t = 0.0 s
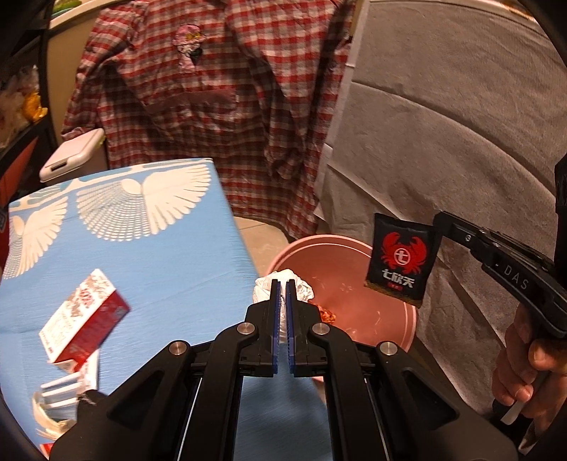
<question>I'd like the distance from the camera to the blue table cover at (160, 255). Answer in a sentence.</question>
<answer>The depth is 24.2 cm.</answer>
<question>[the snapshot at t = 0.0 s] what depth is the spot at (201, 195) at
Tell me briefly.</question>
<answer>32.7 cm.</answer>
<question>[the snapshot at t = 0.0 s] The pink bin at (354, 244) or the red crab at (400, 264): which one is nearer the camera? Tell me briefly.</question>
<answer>Closer: the red crab</answer>
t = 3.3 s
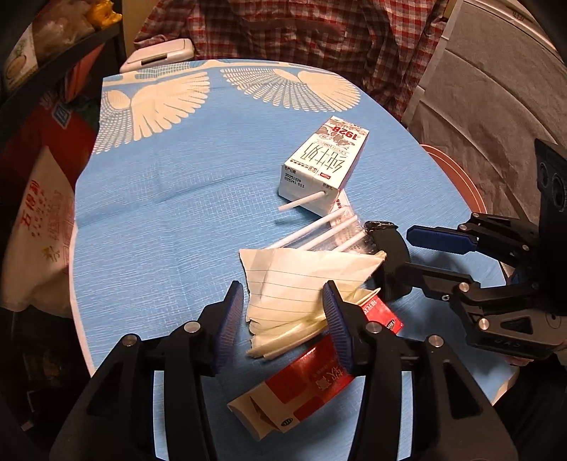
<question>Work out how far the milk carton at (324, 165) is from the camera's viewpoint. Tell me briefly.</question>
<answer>About 16.7 cm.</answer>
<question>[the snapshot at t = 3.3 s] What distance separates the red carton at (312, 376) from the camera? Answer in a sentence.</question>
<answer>The depth is 10.4 cm.</answer>
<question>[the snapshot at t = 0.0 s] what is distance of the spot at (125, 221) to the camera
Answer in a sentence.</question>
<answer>It's roughly 26.9 cm from the lens.</answer>
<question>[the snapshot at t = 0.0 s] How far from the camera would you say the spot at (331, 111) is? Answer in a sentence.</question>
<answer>Its depth is about 41.2 cm.</answer>
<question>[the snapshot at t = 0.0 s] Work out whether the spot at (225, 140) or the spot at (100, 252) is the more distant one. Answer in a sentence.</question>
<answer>It would be the spot at (225, 140).</answer>
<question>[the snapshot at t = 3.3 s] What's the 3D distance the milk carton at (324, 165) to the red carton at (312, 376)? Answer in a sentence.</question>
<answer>It's about 15.1 cm.</answer>
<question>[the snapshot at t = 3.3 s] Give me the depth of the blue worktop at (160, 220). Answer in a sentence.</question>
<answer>I'd estimate 16.0 cm.</answer>
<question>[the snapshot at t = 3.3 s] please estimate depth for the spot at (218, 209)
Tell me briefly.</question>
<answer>Depth: 17.6 cm.</answer>
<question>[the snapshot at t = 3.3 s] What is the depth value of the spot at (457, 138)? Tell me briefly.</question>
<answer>38.8 cm from the camera.</answer>
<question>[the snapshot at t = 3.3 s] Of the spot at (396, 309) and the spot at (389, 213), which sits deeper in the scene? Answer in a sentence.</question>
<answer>My answer is the spot at (389, 213).</answer>
